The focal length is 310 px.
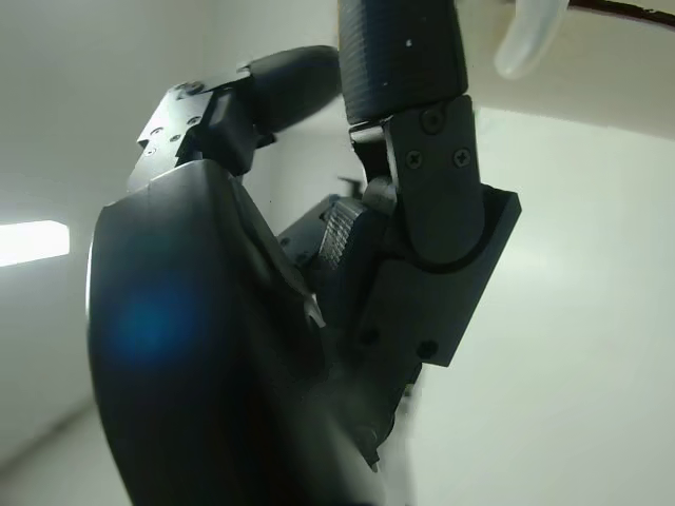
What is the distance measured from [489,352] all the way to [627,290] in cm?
19.4

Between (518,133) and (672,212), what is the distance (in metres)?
0.250

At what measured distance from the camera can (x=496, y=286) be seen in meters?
0.372

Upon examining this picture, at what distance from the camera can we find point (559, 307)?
0.254 metres

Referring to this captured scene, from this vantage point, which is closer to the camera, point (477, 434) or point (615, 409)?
point (615, 409)

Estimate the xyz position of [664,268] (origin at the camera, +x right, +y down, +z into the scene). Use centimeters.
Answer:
(18.6, 1.3, 16.9)

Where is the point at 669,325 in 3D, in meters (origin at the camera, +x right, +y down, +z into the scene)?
(0.180, 0.043, 0.160)

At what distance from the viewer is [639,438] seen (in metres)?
0.165

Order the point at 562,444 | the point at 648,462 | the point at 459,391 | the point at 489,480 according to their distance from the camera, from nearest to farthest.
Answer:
1. the point at 648,462
2. the point at 562,444
3. the point at 489,480
4. the point at 459,391

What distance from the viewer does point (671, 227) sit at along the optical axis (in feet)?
0.552

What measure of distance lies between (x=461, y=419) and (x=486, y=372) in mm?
95

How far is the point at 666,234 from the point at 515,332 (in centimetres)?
17.2

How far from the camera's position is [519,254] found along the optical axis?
1.089 feet

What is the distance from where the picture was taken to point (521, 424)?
0.909 ft

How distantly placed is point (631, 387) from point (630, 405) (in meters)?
0.010

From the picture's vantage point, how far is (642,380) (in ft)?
0.557

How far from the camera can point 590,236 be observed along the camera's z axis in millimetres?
233

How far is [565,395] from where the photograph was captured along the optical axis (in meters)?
0.230

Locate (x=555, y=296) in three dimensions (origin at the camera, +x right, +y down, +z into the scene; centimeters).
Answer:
(18.9, 4.3, 26.1)

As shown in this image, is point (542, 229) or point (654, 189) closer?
point (654, 189)

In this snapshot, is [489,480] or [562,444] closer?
[562,444]

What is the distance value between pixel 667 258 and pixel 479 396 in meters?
0.263

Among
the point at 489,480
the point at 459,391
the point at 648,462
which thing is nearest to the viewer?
the point at 648,462
